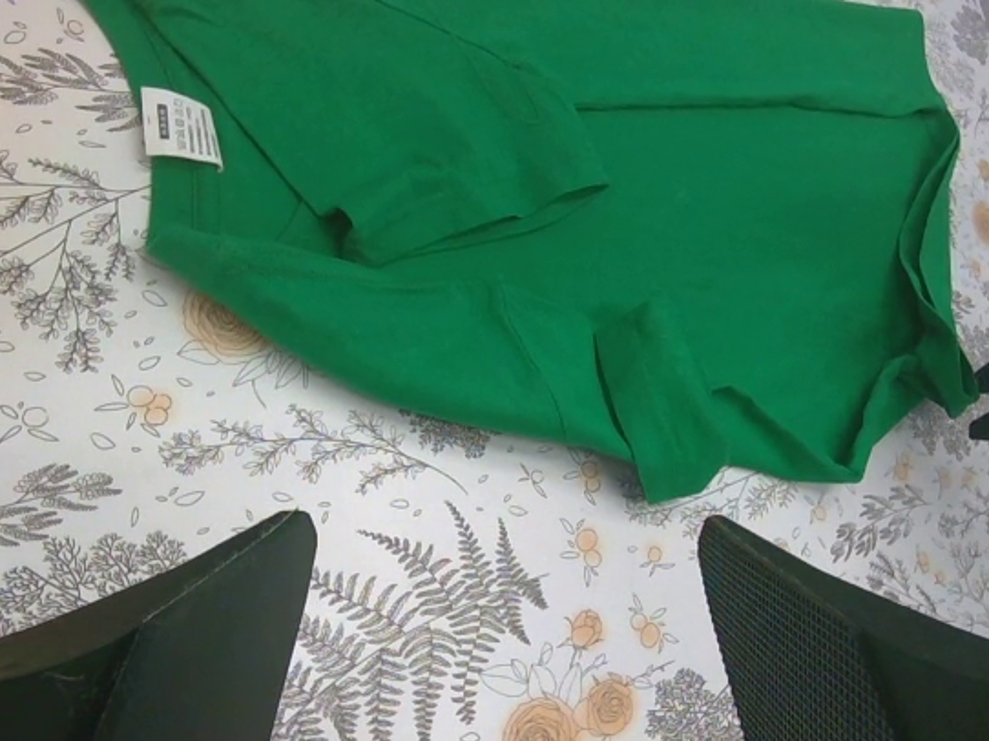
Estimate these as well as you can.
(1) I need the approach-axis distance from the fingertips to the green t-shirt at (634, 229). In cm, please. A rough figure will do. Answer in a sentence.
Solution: Along the tool axis, the green t-shirt at (634, 229) sits beyond the tool tip by 28 cm.
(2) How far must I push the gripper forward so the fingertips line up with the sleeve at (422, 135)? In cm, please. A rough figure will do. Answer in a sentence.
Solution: Moving straight along its axis, the tool tip reaches the level of the sleeve at (422, 135) after 26 cm.
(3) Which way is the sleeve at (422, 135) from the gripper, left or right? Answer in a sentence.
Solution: For alignment with the sleeve at (422, 135), the direction of travel is left.
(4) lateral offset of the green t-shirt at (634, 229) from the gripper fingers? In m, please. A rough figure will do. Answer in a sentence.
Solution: Laterally, the green t-shirt at (634, 229) lies away from the gripper tips by 0.07 m right.
